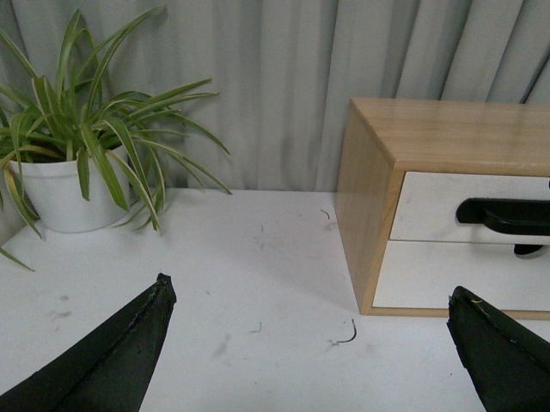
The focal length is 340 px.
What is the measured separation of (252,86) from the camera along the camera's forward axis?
59.1 cm

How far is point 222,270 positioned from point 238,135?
0.894ft

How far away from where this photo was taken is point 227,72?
57.7cm

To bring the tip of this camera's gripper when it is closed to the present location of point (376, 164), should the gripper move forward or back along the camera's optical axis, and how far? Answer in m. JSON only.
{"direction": "forward", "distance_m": 0.271}

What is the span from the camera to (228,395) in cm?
33.4

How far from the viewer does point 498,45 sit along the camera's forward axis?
517mm

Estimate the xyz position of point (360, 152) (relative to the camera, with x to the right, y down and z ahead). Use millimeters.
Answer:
(114, -78, 455)

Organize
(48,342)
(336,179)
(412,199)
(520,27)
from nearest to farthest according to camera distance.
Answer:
(412,199), (48,342), (520,27), (336,179)

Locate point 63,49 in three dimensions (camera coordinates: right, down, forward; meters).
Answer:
(-0.325, -0.249, 0.522)

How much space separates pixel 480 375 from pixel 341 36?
0.540m

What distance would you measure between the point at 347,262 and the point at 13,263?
486mm

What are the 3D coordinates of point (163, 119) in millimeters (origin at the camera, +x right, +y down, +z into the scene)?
(-199, -164, 613)

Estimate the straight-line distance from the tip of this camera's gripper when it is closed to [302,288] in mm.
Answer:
375

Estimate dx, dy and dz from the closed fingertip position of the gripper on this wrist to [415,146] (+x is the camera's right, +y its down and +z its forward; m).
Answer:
(0.135, -0.088, 0.248)

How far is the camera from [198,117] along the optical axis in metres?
0.618

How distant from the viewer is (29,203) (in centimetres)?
56.4

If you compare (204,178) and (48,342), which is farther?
(204,178)

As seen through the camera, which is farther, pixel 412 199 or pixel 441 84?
pixel 441 84

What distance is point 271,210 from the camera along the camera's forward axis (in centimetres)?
64.1

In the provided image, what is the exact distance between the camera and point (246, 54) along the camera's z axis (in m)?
0.564

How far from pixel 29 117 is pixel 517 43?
2.374 ft

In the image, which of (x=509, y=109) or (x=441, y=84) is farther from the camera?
(x=441, y=84)

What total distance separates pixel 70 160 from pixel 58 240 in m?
0.141

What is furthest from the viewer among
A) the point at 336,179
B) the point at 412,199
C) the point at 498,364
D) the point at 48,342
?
the point at 336,179

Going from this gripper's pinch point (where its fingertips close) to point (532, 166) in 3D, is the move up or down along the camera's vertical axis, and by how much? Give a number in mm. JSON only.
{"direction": "up", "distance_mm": 63}

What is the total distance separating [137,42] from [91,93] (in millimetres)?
115

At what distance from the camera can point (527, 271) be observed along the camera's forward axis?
382mm
